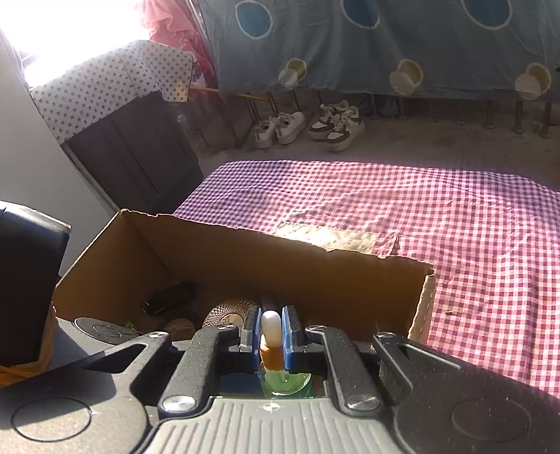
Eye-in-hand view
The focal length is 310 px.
Relative to the camera, the red checked cloth located at (484, 254) sits at a depth of 0.243 m.
The distance between the camera and the spot at (361, 271) comes out to 0.162 m.
The 3D distance between the spot at (433, 193) and the red checked cloth located at (484, 254) comes to 0.096 m.
